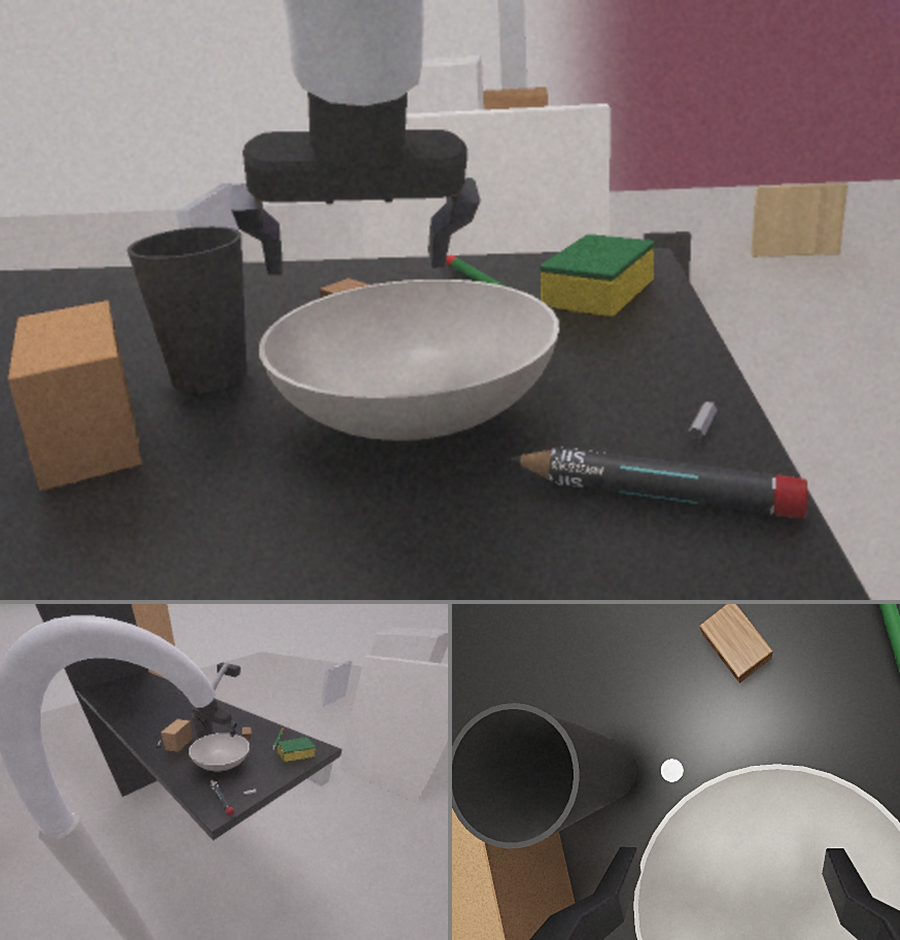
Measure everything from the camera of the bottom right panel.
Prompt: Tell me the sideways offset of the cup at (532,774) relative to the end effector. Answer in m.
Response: left by 0.137 meters

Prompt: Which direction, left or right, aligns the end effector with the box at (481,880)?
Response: left

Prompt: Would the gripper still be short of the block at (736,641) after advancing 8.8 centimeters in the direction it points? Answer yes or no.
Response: yes

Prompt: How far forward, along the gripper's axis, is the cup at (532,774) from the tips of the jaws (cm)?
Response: 6.0 centimeters

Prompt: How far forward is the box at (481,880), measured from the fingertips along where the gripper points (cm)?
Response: 1.6 centimeters

